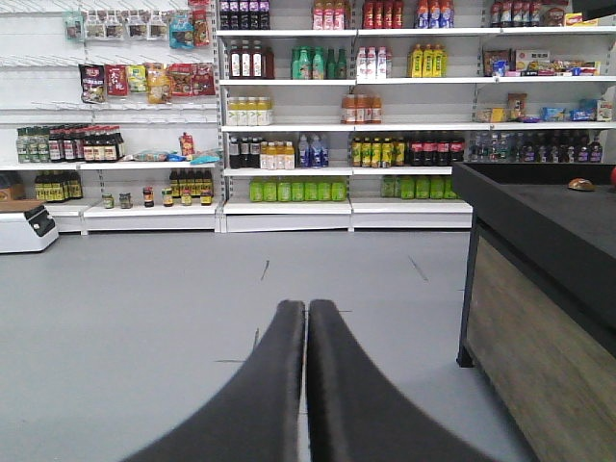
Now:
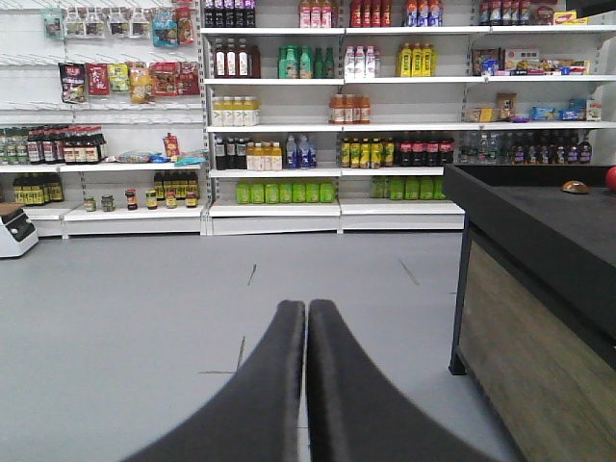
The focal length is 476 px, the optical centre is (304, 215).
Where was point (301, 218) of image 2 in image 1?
[313, 216]
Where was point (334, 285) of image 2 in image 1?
[345, 281]
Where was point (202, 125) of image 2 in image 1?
[217, 125]
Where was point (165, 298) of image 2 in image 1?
[181, 292]
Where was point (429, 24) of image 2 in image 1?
[440, 26]
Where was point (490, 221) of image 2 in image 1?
[496, 216]
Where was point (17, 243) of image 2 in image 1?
[39, 239]
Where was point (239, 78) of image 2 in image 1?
[253, 79]
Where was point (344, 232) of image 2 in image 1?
[355, 230]
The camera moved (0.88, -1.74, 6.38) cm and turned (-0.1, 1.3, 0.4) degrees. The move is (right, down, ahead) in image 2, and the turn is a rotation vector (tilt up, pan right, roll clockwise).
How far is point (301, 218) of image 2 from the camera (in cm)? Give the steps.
Match in image 1: (313, 216)
Lens distortion: small
Without the rotation = (313, 216) rotated by (0.1, -1.3, -0.4) degrees = (302, 215)
Parallax in y = 215 − 218 = -3 px, too small to triangulate
Estimated depth ≈ 318.1 cm
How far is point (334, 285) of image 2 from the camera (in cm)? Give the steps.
Match in image 1: (345, 281)
Lens distortion: small
Without the rotation = (345, 281) rotated by (0.1, -1.3, -0.4) degrees = (335, 280)
Parallax in y = 280 − 285 = -5 px, too small to triangulate
Estimated depth ≈ 242.2 cm
